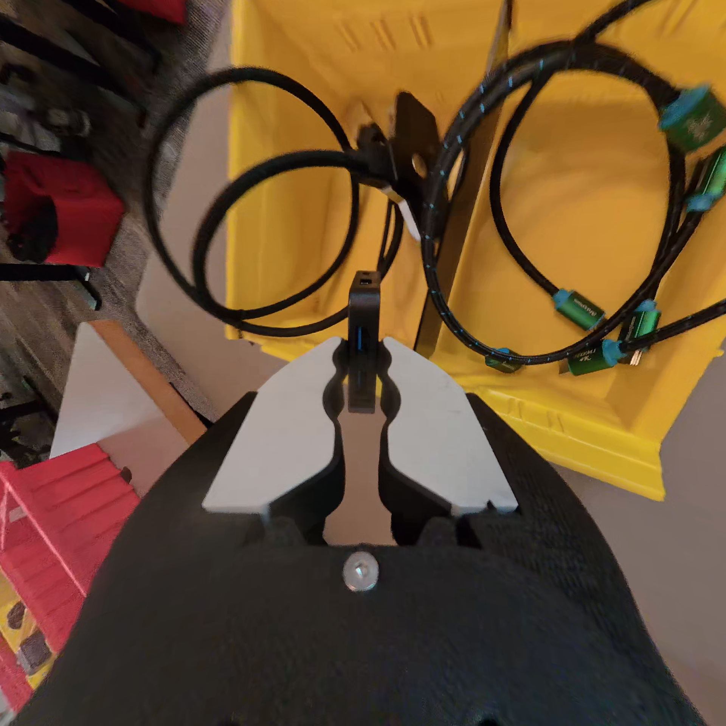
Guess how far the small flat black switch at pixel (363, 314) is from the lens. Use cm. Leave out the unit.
12.0
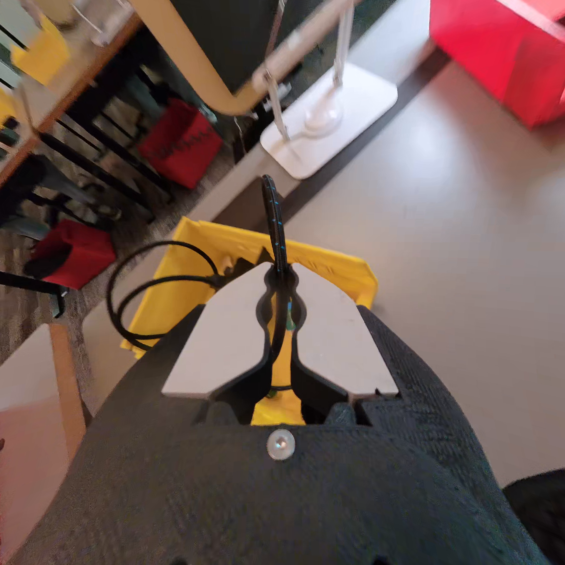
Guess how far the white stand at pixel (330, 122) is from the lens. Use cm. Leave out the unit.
43.2
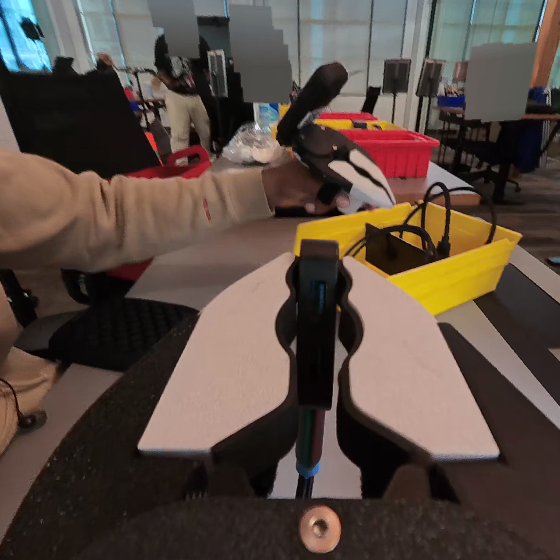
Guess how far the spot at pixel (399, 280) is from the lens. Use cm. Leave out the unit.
41.0
